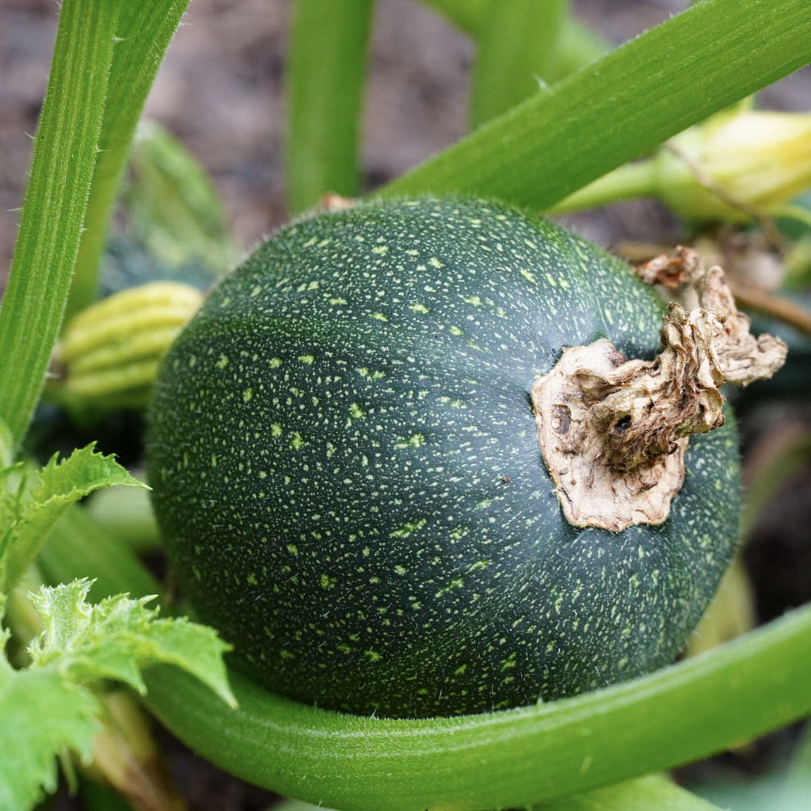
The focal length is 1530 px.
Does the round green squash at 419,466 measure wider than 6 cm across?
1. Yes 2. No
1
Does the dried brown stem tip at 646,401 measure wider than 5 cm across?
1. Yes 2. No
2
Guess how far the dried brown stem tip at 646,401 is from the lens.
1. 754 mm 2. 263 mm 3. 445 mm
2
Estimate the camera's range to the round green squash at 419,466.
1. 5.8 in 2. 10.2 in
2
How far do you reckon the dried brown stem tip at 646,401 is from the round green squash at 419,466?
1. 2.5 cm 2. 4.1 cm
2
